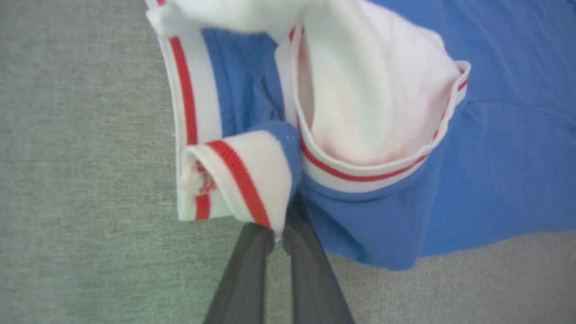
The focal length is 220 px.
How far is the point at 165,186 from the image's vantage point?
9.7cm

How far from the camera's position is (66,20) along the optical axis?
0.091 meters

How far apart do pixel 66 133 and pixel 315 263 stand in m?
0.111

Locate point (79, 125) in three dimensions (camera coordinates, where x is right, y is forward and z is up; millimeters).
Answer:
(-87, 89, 19)

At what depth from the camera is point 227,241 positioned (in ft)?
0.337

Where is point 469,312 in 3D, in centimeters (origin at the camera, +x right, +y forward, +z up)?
(13.1, 15.2, -10.3)

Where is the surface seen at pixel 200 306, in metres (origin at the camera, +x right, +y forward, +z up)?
(-0.040, 0.099, -0.062)

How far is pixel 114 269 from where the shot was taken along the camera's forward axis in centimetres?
8.9

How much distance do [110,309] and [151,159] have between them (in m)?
0.066

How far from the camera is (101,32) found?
9.5 centimetres

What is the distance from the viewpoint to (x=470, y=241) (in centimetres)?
14.8

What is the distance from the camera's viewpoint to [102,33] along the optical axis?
95 mm

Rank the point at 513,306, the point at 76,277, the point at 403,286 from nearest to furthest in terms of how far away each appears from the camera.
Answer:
1. the point at 76,277
2. the point at 403,286
3. the point at 513,306

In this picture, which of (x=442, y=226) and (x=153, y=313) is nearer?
(x=153, y=313)

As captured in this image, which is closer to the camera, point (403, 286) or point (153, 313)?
point (153, 313)

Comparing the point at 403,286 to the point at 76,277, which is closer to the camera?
the point at 76,277

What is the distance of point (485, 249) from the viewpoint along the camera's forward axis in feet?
0.516

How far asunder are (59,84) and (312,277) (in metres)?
0.126

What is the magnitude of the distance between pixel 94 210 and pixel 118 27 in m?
0.083

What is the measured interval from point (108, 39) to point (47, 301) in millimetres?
114

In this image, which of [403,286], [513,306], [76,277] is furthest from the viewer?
[513,306]

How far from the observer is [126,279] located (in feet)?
0.298

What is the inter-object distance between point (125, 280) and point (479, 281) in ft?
0.728
